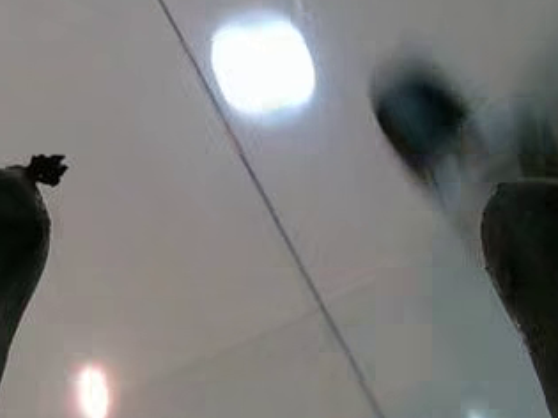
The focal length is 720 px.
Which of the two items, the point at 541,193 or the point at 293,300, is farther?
the point at 293,300

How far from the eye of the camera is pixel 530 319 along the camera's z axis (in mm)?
97

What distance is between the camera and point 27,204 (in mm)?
93

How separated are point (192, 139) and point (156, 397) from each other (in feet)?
0.89

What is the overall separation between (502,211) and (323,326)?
621mm

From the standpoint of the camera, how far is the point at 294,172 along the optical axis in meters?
0.69

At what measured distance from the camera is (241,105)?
0.69 m

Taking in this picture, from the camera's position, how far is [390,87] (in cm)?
66.1

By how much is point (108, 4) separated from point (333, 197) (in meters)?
0.29

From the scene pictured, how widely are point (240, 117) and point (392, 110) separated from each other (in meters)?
0.14

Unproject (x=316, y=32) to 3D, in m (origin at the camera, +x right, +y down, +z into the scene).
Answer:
(0.034, -0.164, 0.665)

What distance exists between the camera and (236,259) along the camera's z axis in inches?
28.20

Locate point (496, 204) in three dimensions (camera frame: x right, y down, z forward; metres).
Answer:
(0.030, -0.001, 0.104)

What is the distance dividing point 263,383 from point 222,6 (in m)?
0.37

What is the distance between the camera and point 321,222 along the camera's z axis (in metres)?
0.69

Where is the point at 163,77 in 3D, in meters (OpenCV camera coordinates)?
(-0.114, -0.129, 0.696)

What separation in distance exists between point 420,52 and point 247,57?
160 mm

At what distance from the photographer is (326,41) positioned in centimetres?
66.4

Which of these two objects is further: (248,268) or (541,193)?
(248,268)

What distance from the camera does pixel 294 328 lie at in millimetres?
719
